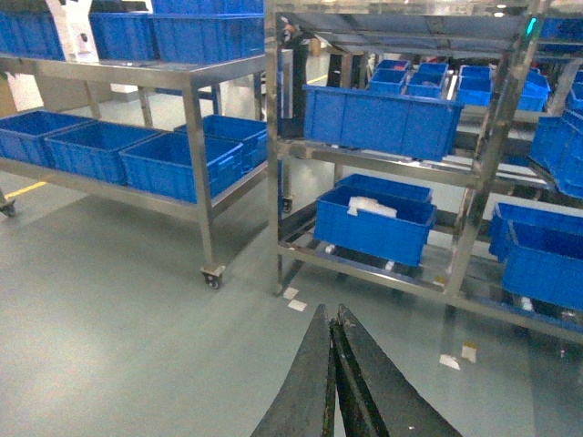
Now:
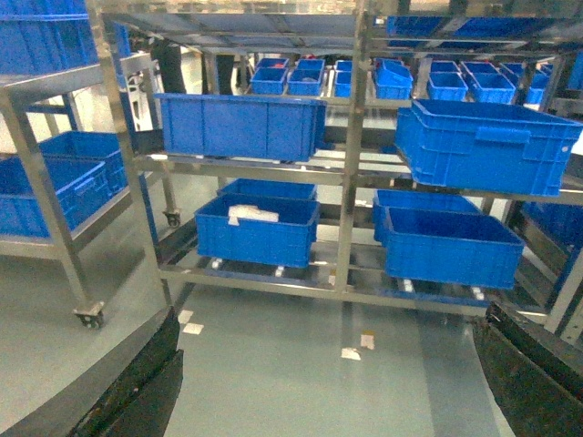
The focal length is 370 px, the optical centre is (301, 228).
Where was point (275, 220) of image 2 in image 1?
[393, 216]
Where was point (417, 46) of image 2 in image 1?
[577, 52]
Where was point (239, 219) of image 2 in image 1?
[358, 210]
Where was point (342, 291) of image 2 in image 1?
[452, 295]
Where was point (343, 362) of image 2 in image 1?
[441, 368]
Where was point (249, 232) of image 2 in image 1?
[366, 223]
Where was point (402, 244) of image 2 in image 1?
[526, 259]
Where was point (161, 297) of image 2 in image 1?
[274, 270]
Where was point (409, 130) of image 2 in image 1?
[555, 141]
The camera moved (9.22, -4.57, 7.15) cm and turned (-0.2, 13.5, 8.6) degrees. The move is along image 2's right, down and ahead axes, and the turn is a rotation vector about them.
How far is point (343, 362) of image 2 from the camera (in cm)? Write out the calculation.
Match in image 1: (441, 368)
Lens distortion: small
Corrected for the turn = (441, 368) rotated by (0.2, -13.5, -8.6) degrees = (366, 343)
Shift in x = 366 - 343 = 23 px
Pixels from centre = 366 - 301 = 65 px
Depth = (focal length × move right - pixels from centre × move ahead) / shift = (370 × 9.22 - 65 × 7.15) / 23 = (3411.4 - 464.75) / 23 = 2946.65 / 23 = 128.1 cm
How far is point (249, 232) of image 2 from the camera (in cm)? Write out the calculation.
Match in image 1: (366, 223)
Lens distortion: small
Corrected for the turn = (366, 223) rotated by (0.2, -13.5, -8.6) degrees = (277, 219)
Shift in x = 277 - 249 = 28 px
Pixels from centre = 277 - 301 = -24 px
Depth = (focal length × move right - pixels from centre × move ahead) / shift = (370 × 9.22 - (-24) × 7.15) / 28 = (3411.4 - (-171.6)) / 28 = 3583 / 28 = 128.0 cm
